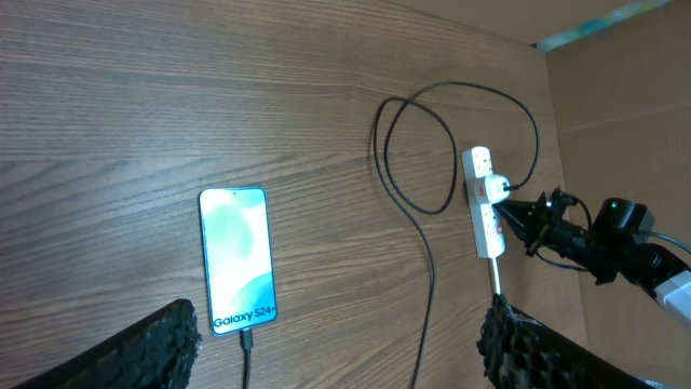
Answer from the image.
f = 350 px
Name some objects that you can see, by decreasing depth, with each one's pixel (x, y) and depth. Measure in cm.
1. smartphone: [235, 231]; 39.7 cm
2. black charging cable: [245, 335]; 39.5 cm

